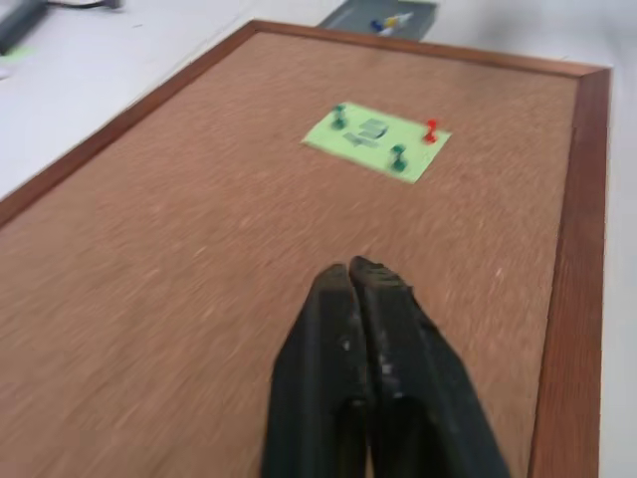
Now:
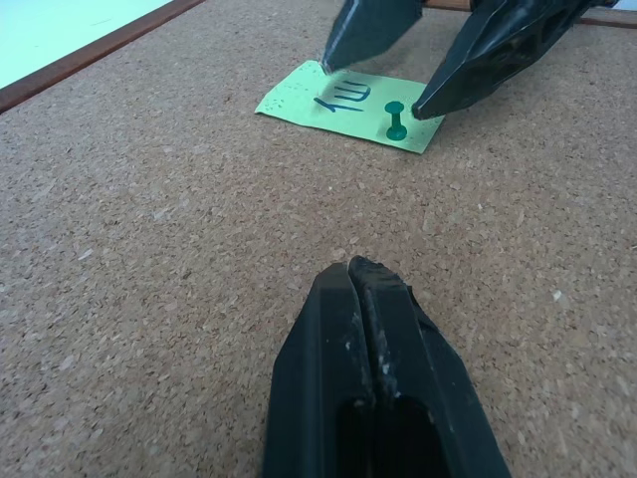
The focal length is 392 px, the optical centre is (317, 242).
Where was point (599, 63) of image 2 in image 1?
[543, 109]
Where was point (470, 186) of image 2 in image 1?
[448, 203]
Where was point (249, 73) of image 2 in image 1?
[287, 114]
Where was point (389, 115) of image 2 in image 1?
[398, 150]
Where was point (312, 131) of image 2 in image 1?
[341, 162]
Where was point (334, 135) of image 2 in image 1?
[358, 165]
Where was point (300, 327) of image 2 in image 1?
on the gripper
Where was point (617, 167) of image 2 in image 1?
[545, 189]
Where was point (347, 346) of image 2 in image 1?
on the gripper
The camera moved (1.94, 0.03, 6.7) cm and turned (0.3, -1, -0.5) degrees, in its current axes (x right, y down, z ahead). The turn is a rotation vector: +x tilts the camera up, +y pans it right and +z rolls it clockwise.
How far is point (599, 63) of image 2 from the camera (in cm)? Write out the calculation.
In image 1: (543, 109)
Lens distortion: too large to triangulate
Depth ≈ 17.8 cm
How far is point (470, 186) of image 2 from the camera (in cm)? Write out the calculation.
In image 1: (448, 203)
Lens distortion: small
With the camera's turn undone = (448, 203) rotated by (-0.3, 1, 0.5) degrees = (456, 206)
Shift in y = 206 - 186 = 20 px
Pixels from centre = 206 - 242 = -36 px
Depth = (focal length * move down - pixels from centre * move ahead) / shift = (392 * 0.03 - (-36) * 6.7) / 20 = (11.76 - (-241.2)) / 20 = 252.96 / 20 = 12.6 cm
